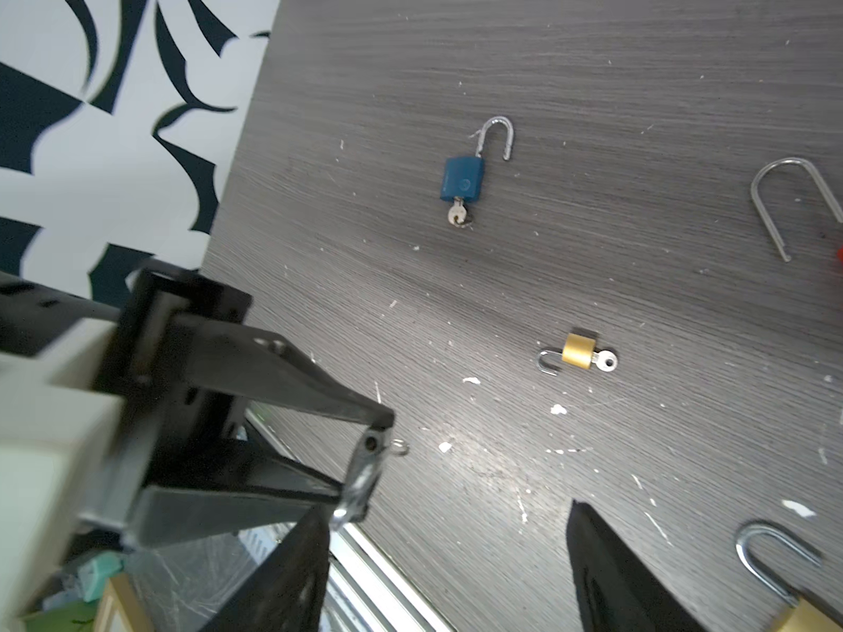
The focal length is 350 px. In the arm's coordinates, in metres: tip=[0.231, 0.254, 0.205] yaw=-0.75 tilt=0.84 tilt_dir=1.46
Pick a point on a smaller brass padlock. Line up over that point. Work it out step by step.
Smaller brass padlock: at (580, 354)
Where the gripper would land: (596, 435)
Gap right in the image ~ -0.005 m
Gap up in the image ~ 0.054 m
Image right, in the arm's axes = (cos(yaw), sin(yaw)) = (cos(-0.75), sin(-0.75)) = (0.732, -0.682)
Image up, in the arm's axes = (-sin(yaw), cos(yaw)) = (0.682, 0.732)
Move = gap right * image right + gap up * image up = -0.005 * (0.732, -0.682) + 0.054 * (0.682, 0.732) = (0.033, 0.043) m
New position = tip + move = (0.231, 0.254) + (0.033, 0.043) = (0.264, 0.297) m
Length of the move = sqrt(0.033**2 + 0.043**2) = 0.054 m
Lined up to begin with (within 0.02 m)? 0.054 >= 0.02, so no
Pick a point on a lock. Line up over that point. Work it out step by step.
Lock: at (464, 167)
Where the gripper would land: (596, 435)
Gap right in the image ~ -0.092 m
Gap up in the image ~ 0.213 m
Image right, in the arm's axes = (cos(yaw), sin(yaw)) = (cos(-0.75), sin(-0.75)) = (0.732, -0.682)
Image up, in the arm's axes = (-sin(yaw), cos(yaw)) = (0.682, 0.732)
Move = gap right * image right + gap up * image up = -0.092 * (0.732, -0.682) + 0.213 * (0.682, 0.732) = (0.078, 0.219) m
New position = tip + move = (0.231, 0.254) + (0.078, 0.219) = (0.309, 0.473) m
Length of the move = sqrt(0.078**2 + 0.219**2) = 0.232 m
Lined up to begin with (within 0.02 m)? 0.232 >= 0.02, so no
